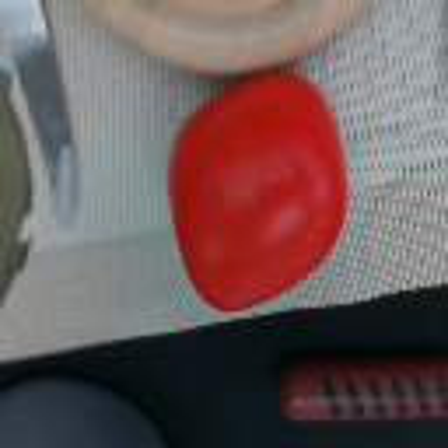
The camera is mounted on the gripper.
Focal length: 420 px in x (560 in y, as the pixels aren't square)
### Could you tell me the width of the tomato located at x=260, y=190, in cm? Tell me briefly.
About 5.4 cm across.

### Need depth of the tomato located at x=260, y=190 from the camera. Answer in cm. Tell me briefly.
Estimated at 12.3 cm.

